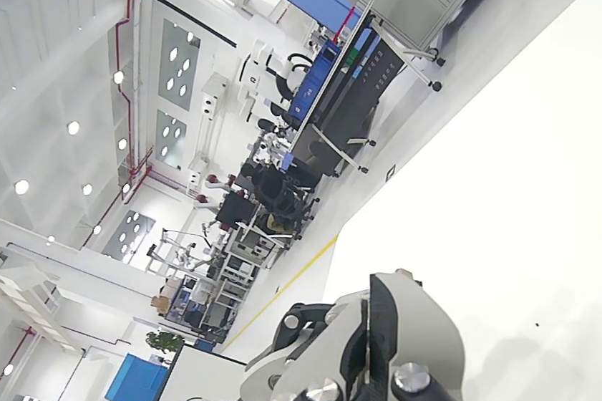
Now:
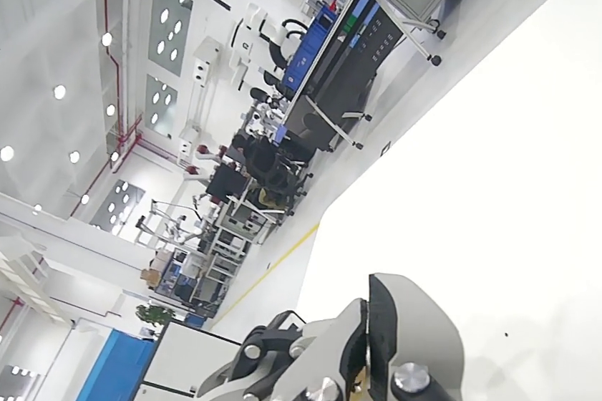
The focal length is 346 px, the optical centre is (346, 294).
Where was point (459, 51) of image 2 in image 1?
[459, 76]
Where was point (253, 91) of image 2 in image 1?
[260, 122]
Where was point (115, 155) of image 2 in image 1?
[127, 187]
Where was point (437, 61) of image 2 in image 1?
[438, 87]
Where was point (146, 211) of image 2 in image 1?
[157, 240]
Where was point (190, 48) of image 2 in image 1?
[198, 84]
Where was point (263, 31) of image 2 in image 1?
[269, 65]
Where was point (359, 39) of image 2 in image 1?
[362, 69]
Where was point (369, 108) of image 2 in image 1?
[372, 134]
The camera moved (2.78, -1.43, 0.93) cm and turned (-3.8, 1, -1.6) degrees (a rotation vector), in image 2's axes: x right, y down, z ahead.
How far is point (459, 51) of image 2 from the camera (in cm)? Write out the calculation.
Match in image 1: (459, 76)
Lens distortion: small
With the camera's turn undone = (459, 76) rotated by (3.8, -1, 1.6) degrees = (464, 47)
Parallax in x = 464 - 459 = 5 px, too small to triangulate
Estimated depth: about 214.3 cm
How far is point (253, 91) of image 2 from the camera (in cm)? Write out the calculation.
Match in image 1: (260, 122)
Lens distortion: small
With the camera's turn undone = (260, 122) rotated by (3.8, -1, 1.6) degrees = (256, 89)
Parallax in x = 256 - 253 = 3 px, too small to triangulate
Estimated depth: about 384.8 cm
